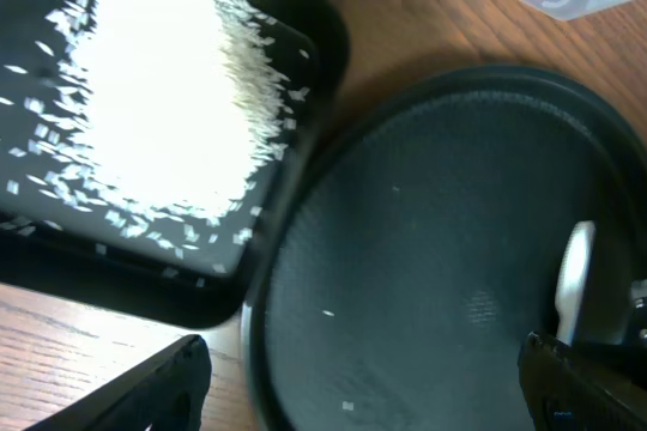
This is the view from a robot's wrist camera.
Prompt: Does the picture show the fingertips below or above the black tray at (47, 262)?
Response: Below

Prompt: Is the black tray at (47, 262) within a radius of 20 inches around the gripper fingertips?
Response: Yes

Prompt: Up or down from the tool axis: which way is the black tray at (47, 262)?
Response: Down

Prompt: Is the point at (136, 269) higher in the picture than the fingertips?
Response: Yes

